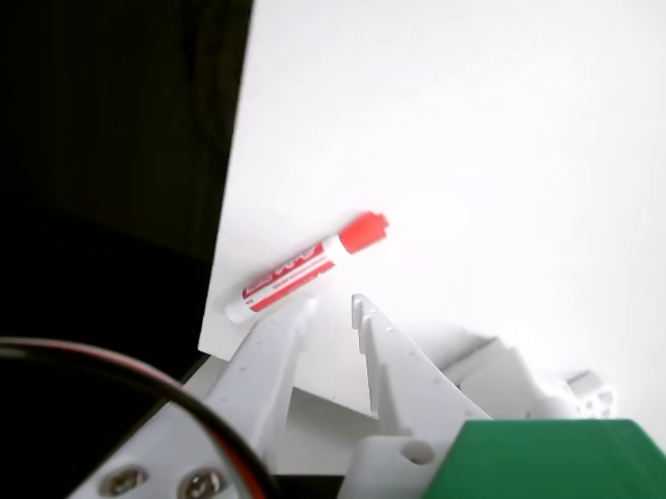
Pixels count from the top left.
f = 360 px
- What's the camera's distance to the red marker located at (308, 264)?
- 231 millimetres.
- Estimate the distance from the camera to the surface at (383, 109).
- 217 millimetres.
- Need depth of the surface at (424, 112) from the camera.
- 214 millimetres.
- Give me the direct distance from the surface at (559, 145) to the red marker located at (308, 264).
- 162 millimetres.
